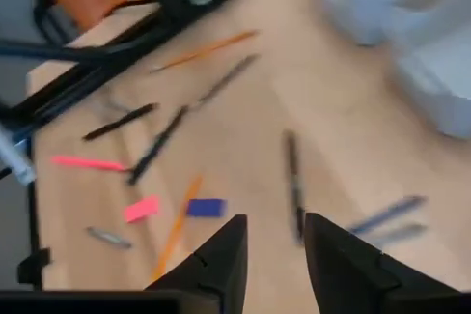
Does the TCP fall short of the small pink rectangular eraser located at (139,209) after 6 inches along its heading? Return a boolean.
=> true
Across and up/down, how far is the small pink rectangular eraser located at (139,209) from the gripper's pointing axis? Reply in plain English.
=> To center the small pink rectangular eraser located at (139,209) on the tool axis, the gripper moves 6.1 inches to the left and 5.6 inches down.
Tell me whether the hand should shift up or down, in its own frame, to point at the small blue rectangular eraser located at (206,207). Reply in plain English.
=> For pointing at the small blue rectangular eraser located at (206,207), the required vertical shift in the gripper frame is down.
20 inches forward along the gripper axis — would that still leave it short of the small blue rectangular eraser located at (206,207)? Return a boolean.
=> false
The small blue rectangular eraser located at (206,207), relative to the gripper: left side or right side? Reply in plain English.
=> In this image, the small blue rectangular eraser located at (206,207) sits on the gripper's left.
